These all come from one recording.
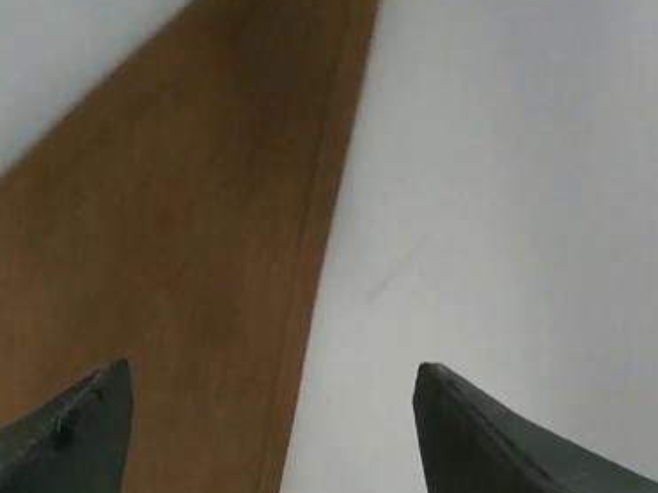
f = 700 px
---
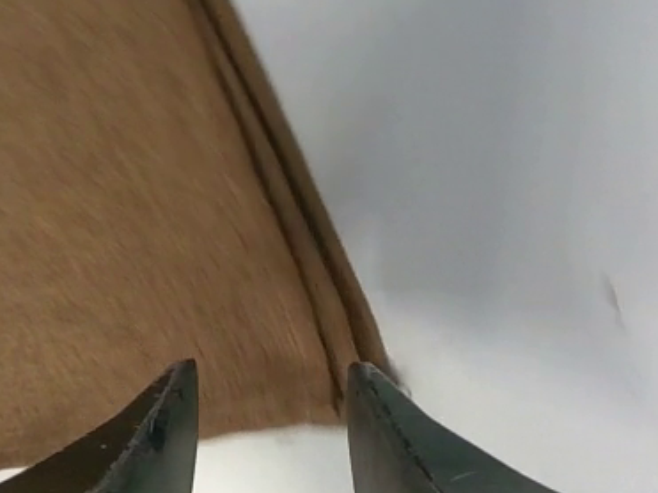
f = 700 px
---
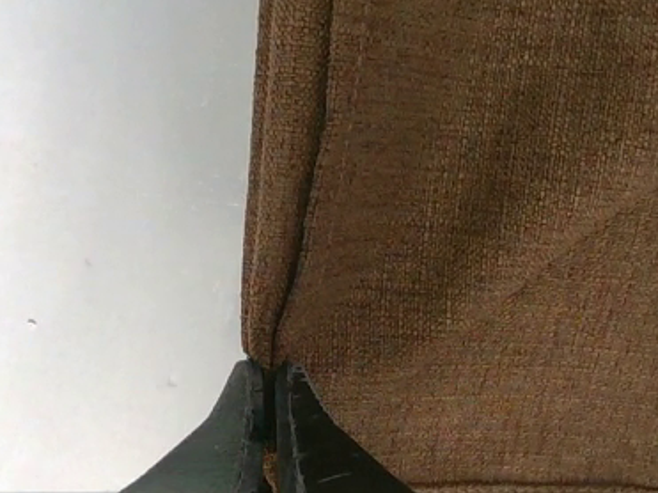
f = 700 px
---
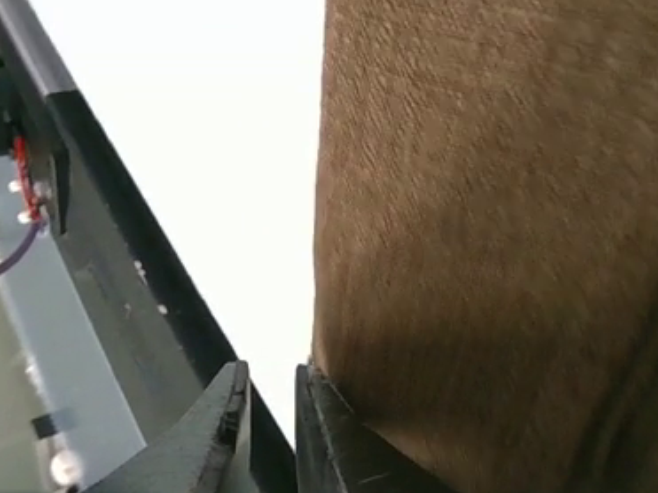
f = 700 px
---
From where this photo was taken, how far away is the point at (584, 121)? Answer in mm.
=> About 94 mm.
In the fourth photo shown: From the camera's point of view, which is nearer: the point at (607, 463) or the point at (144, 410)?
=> The point at (607, 463).
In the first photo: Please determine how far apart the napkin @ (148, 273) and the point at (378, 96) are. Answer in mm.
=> About 112 mm.
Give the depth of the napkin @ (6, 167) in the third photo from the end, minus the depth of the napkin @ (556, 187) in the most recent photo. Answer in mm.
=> 113 mm.
